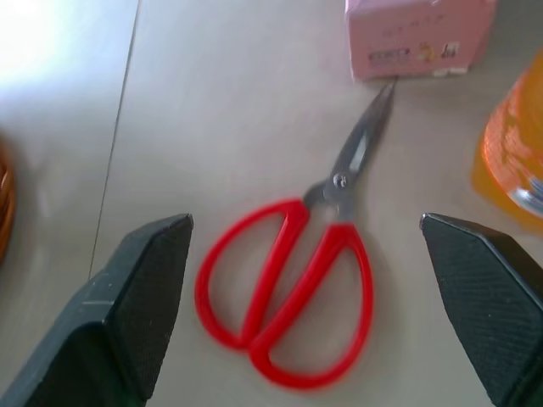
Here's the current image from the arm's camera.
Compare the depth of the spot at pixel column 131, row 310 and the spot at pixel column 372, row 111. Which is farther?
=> spot at pixel column 372, row 111
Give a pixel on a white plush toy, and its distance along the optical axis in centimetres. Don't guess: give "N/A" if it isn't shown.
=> N/A
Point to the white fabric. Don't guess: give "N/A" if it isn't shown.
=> N/A
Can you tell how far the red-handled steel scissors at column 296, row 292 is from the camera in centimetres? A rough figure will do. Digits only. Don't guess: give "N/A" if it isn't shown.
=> 15
